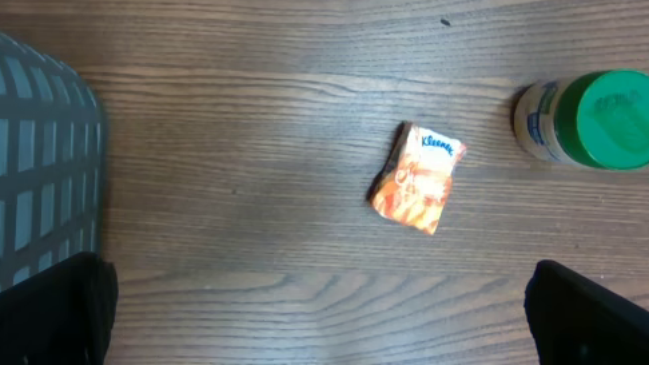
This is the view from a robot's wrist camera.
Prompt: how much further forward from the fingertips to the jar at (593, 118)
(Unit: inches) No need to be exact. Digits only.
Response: 7

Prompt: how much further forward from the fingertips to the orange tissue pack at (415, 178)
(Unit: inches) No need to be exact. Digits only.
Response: 8

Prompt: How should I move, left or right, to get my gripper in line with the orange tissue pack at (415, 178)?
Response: right

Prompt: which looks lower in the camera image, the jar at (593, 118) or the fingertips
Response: the fingertips

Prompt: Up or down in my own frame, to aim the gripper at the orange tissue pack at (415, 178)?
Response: down

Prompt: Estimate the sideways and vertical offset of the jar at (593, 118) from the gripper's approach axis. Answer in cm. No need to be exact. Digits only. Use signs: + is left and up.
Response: [-18, -4]

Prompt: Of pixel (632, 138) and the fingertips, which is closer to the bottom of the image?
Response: the fingertips

